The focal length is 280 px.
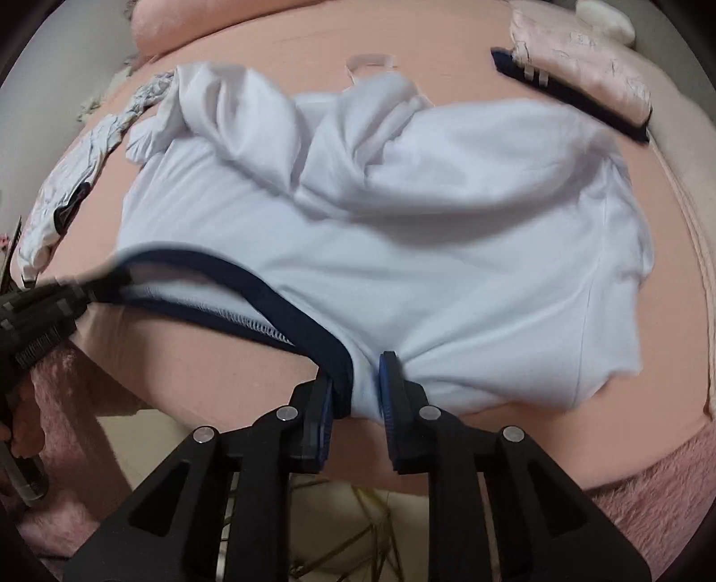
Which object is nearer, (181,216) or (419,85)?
(181,216)

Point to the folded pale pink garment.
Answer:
(586, 74)

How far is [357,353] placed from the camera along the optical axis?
0.347 feet

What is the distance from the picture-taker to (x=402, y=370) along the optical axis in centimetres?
10.4

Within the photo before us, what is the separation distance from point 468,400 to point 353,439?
2.02 inches

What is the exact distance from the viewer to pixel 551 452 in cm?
9.0

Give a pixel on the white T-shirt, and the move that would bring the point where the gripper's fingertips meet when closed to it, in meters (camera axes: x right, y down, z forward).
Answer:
[448, 269], offset (0.040, -0.047, -0.012)

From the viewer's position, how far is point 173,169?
168mm

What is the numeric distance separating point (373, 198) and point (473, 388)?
87 mm

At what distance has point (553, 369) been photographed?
0.275ft

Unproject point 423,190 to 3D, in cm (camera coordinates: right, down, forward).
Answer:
(2.6, -3.9, 9.8)

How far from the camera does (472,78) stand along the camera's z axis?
201mm

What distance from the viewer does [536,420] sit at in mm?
97

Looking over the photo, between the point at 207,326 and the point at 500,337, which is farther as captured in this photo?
the point at 207,326

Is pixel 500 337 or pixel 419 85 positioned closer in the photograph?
pixel 500 337

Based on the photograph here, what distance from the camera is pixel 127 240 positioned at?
0.155 metres

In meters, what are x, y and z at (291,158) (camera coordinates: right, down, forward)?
(-0.034, -0.069, 0.127)

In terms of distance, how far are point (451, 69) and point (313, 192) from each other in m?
0.242

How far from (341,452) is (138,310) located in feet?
0.510
